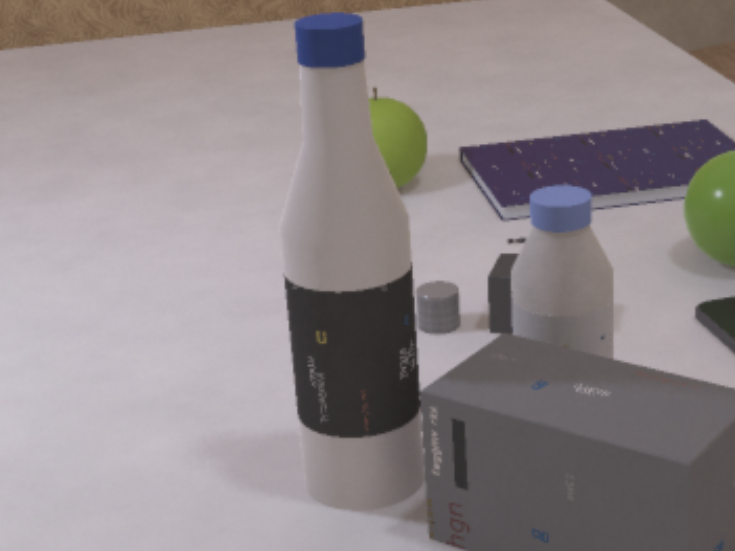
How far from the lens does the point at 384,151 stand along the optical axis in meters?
1.120

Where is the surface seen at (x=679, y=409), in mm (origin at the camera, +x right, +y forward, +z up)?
(132, 652, -57)

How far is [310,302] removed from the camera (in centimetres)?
70.7

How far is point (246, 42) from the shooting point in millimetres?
1599

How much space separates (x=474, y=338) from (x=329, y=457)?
20.0 centimetres

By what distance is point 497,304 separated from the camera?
0.909 metres

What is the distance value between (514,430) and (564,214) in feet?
0.419

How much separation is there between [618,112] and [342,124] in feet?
2.167

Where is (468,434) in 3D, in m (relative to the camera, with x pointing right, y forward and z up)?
(0.044, 0.677, -0.070)

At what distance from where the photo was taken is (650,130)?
1.214m

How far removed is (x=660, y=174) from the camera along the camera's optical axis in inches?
44.04

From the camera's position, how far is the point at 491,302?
2.983ft

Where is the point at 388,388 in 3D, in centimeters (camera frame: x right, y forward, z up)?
(1.0, 72.3, -5.3)

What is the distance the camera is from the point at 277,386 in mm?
873

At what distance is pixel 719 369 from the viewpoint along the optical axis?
2.801ft

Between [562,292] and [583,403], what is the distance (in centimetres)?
9.3

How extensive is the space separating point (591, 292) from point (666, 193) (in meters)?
0.375
